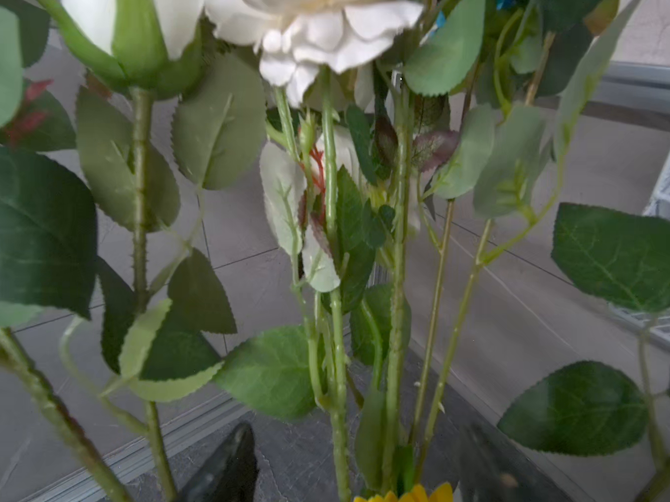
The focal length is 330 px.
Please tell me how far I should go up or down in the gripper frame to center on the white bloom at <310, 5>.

In gripper coordinates, the vertical correction needed to align with the white bloom at <310, 5> is 10.4 cm up.

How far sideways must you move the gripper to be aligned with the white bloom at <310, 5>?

With respect to the gripper tips, the lateral displacement of the white bloom at <310, 5> is 1.7 cm left.

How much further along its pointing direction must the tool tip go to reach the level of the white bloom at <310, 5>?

The along-axis distance from the fingertips to the white bloom at <310, 5> works out to 5.8 cm.

